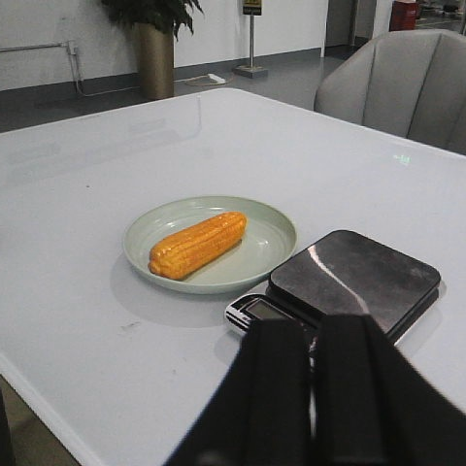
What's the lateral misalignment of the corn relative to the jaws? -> left: 4.9 in
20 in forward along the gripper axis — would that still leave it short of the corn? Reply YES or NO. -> NO
